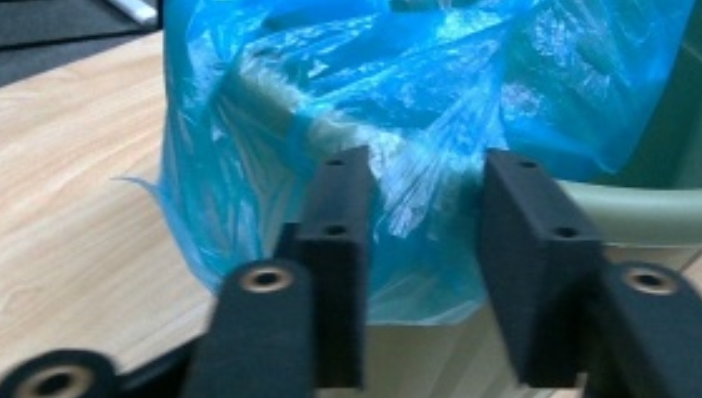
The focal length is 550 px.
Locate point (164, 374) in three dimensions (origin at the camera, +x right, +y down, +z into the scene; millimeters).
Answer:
(-22, 21, 67)

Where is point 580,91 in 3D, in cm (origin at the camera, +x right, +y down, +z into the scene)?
(6.9, -3.2, 15.9)

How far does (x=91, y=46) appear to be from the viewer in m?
1.565

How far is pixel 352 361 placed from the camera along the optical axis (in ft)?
0.264

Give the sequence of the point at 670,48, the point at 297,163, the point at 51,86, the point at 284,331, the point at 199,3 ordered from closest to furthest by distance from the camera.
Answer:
the point at 284,331 < the point at 297,163 < the point at 199,3 < the point at 670,48 < the point at 51,86

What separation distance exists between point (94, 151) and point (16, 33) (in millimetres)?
1431

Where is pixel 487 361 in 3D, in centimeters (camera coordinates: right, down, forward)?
(4.4, 5.2, 17.3)

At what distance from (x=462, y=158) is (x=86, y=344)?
0.252m

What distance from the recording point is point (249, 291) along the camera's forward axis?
6.9 cm

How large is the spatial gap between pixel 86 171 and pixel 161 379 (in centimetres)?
34.9

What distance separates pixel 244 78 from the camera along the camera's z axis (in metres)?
0.127

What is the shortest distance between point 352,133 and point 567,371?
0.059 m

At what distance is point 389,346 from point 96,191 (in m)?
0.263

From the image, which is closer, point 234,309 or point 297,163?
point 234,309

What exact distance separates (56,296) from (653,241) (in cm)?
30.5

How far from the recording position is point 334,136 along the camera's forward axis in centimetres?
11.2

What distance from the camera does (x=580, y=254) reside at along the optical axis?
0.238 feet

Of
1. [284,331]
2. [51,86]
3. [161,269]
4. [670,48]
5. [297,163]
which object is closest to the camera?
[284,331]

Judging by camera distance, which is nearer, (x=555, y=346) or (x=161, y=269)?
(x=555, y=346)

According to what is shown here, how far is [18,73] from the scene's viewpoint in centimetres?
144.7

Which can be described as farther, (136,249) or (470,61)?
(136,249)

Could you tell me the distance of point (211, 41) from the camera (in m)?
0.137

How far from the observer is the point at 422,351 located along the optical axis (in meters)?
0.175
